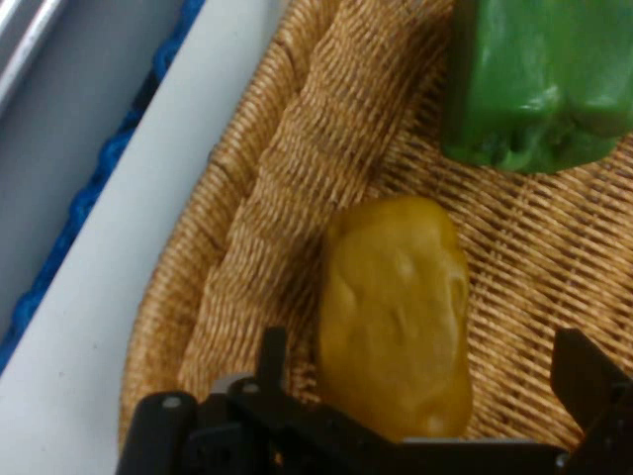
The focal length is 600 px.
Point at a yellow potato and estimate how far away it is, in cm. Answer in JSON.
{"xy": [396, 317], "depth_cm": 20.3}
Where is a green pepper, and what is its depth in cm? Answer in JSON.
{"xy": [534, 80], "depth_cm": 20.3}
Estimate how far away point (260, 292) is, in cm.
24.4
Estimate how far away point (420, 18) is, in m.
0.258
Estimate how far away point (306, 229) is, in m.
0.248
